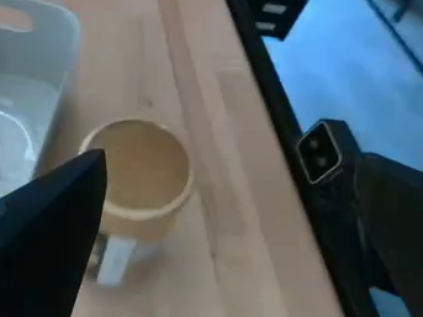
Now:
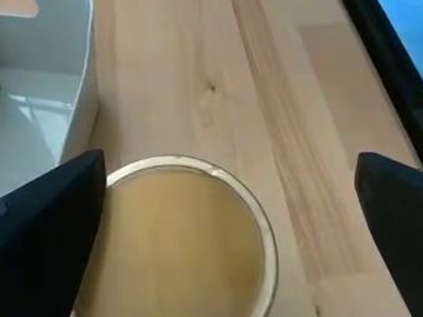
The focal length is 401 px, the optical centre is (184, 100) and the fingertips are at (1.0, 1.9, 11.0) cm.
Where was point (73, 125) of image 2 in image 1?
[53, 121]
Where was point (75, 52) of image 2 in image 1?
[55, 65]
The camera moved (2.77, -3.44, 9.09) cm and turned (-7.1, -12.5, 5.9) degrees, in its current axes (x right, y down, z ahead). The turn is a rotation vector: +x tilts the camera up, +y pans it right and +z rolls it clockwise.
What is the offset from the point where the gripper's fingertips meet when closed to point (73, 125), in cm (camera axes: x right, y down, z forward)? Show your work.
Match in image 1: (53, 121)
Lens distortion: small
With the camera's turn undone = (53, 121) rotated by (7.1, 12.5, -5.9) degrees = (145, 80)
Parallax in x = 145 − 73 = 72 px
Pixels from centre = 145 − 184 = -39 px
Depth = (focal length × move right − pixels from centre × move ahead) ÷ parallax = (401 × 2.77 − (-39) × 9.09) ÷ 72 = (1110.77 − (-354.51)) ÷ 72 = 1465.28 ÷ 72 = 20.4 cm
Right of the camera = (x − centre x) × depth ÷ focal length = (73 − 184) × 20.4 ÷ 401 = -5.6 cm
Down from the camera = (y − centre y) × depth ÷ focal length = (125 − 100) × 20.4 ÷ 401 = 1.3 cm
From the fingertips = (right, down, depth) − fingertips = (-5.6, 1.3, 20.4) − (1.0, 1.9, 11.0) = (-6.6, -0.6, 9.4) cm
Between the fingers? no
